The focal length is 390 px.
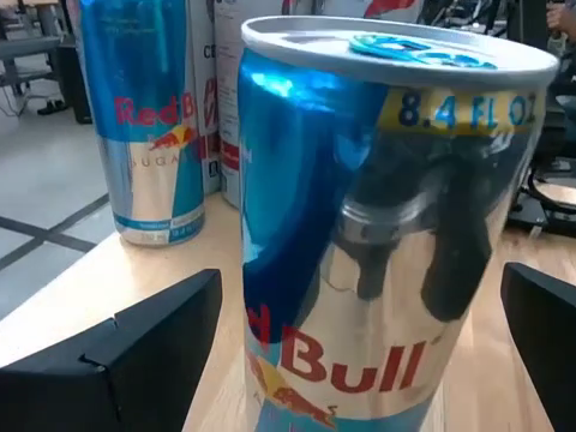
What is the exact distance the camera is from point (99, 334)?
7.1 cm

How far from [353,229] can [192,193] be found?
0.589 ft

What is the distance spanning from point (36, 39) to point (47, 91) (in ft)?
1.358

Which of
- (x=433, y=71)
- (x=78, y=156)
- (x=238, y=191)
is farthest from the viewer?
(x=78, y=156)

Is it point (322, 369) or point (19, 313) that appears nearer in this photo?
point (322, 369)

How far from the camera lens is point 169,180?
0.693ft

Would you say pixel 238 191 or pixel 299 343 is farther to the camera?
pixel 238 191

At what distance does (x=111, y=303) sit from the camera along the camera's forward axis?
19.5cm

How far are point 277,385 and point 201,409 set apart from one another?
7.9 cm

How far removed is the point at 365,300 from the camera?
0.067m

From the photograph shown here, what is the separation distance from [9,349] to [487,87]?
0.662ft

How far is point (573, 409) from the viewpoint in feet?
0.246

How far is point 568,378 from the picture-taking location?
7.6 cm

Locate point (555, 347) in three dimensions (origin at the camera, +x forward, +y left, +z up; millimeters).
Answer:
(79, -58, -29)

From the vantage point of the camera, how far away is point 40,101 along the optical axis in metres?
3.333

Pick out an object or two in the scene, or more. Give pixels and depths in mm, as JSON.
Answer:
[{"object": "blue-silver can", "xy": [382, 228], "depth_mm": 59}]

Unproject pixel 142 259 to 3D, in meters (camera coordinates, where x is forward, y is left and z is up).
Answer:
(0.222, 0.080, -0.024)

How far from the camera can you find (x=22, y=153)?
8.545 feet
